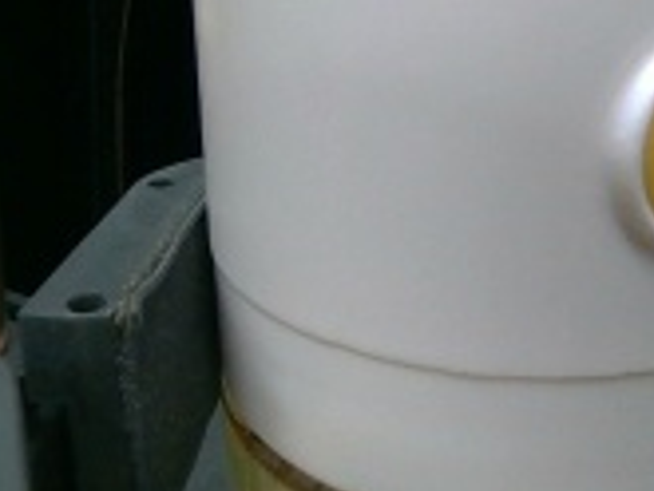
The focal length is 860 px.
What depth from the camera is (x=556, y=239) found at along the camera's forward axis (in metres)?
0.059

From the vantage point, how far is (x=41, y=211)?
140.5 centimetres

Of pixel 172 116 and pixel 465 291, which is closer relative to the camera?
pixel 465 291

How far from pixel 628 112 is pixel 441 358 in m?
0.023

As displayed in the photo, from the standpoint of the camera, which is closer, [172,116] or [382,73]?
[382,73]

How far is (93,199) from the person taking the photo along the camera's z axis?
137.1cm

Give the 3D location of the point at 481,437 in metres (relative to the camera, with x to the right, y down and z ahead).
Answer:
(0.012, 0.014, 0.066)

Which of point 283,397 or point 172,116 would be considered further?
point 172,116

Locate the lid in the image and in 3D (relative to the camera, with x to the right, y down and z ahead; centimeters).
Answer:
[513, 172], at (1.3, -0.5, 5.7)

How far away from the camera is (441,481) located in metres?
0.069

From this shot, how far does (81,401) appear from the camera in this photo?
72mm

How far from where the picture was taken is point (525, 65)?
5.4 cm

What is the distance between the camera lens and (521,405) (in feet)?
0.212

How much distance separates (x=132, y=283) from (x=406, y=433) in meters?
0.025

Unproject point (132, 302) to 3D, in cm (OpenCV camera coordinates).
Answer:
(-1.5, 0.4, 7.1)

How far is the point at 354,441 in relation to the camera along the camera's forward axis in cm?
7.1
